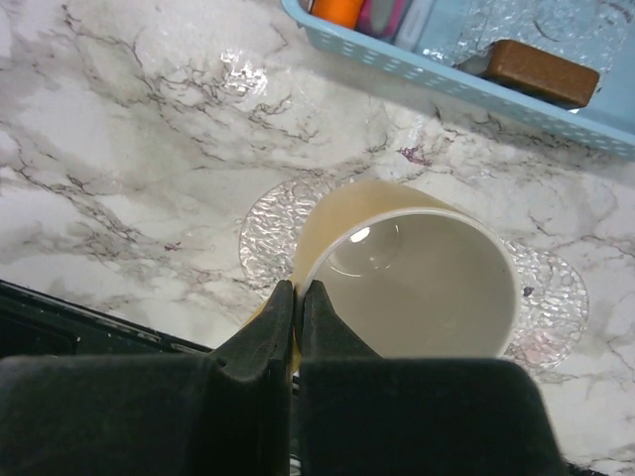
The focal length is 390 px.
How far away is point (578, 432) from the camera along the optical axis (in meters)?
0.351

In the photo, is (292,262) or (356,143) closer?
(356,143)

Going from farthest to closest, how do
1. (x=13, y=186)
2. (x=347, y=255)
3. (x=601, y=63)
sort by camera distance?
1. (x=13, y=186)
2. (x=601, y=63)
3. (x=347, y=255)

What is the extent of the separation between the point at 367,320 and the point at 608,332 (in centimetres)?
26.6

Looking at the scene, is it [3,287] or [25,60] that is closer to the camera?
[25,60]

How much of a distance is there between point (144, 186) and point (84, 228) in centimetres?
6.2

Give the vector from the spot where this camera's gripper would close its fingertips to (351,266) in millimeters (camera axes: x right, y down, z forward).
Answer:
(23, -6, 61)

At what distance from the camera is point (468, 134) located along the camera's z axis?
29.1 cm

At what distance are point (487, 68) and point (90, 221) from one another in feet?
0.991

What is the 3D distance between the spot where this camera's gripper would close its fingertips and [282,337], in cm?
5.8

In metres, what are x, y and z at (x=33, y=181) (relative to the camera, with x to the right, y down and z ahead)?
(-0.225, -0.046, 0.301)

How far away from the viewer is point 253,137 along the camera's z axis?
0.959 feet

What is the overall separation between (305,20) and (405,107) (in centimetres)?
11.4

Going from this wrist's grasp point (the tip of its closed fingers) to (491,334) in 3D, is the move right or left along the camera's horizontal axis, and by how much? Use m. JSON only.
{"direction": "right", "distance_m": 0.072}

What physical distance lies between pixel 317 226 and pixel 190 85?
19.3 cm

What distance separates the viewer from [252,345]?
0.086 metres

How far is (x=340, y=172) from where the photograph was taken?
0.298m

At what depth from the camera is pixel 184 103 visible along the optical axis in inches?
11.29

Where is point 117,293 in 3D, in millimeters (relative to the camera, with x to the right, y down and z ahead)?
(-169, 44, 322)

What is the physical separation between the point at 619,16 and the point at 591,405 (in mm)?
316

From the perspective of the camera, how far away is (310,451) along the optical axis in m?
0.030

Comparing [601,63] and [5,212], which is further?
[5,212]

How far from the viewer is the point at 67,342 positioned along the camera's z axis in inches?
12.85

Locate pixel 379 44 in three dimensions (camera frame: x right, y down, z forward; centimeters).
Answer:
(3.1, -10.3, 20.2)

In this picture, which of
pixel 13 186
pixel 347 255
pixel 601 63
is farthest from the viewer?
pixel 13 186

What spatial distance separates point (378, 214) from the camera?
0.123 meters

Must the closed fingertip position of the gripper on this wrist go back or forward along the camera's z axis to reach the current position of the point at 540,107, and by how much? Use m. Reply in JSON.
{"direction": "forward", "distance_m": 0.059}
